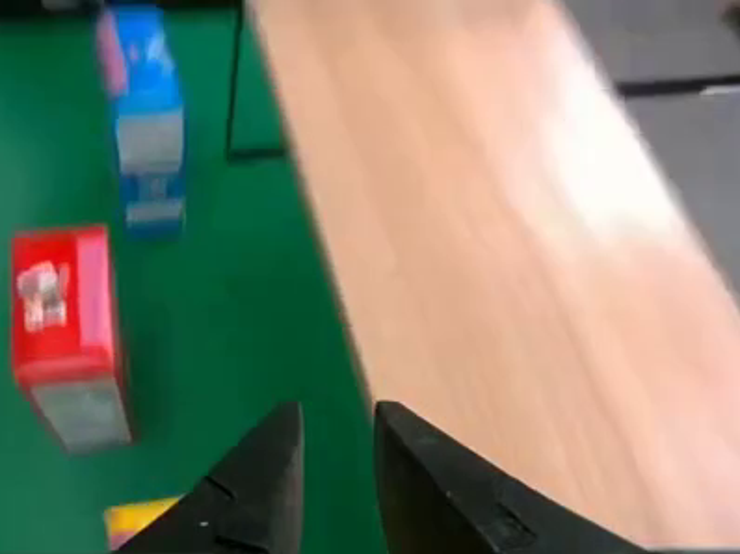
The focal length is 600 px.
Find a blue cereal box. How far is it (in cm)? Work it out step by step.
Location: (134, 49)
Edge pixels: (113, 124), (183, 114)
Apparent span = sqrt((183 - 113)^2 + (124 - 114)^2) = 71 px
Real span ≈ 3.8 cm
Depth = focal length * real span / apparent span = 600 * 3.8 / 71 = 32.1 cm
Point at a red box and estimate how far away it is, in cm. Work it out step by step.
Location: (67, 359)
Edge pixels: (13, 346), (118, 333)
Apparent span = sqrt((118 - 13)^2 + (346 - 333)^2) = 106 px
Real span ≈ 4.4 cm
Depth = focal length * real span / apparent span = 600 * 4.4 / 106 = 24.9 cm
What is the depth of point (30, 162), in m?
0.439
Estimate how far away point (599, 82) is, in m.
0.351
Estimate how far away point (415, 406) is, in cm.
24.6
